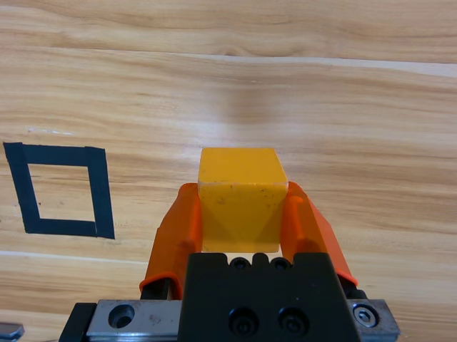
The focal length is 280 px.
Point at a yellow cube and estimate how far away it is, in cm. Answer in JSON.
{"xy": [243, 183], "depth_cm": 12.3}
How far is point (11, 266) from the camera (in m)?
0.326
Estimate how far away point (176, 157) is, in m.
0.265
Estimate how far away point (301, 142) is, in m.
0.253
